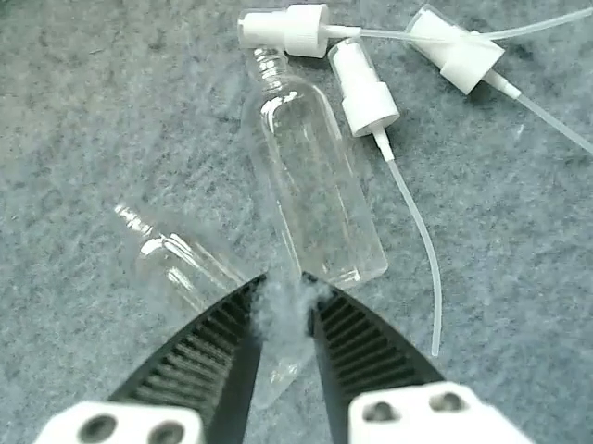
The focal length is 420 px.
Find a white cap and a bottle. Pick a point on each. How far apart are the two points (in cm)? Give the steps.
White cap: pixel (293, 30), depth ≈ 19.1 cm
Bottle: pixel (324, 224), depth ≈ 20.8 cm
Difference across the image ≈ 9.0 cm
Depth difference = 20.8 − 19.1 = 1.7 cm
Total distance = √(difference across the image² + depth difference²) = √(9.0² + 1.7²) = 9.2 cm
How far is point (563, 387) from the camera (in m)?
0.191
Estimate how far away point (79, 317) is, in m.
0.226
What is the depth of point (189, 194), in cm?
21.8
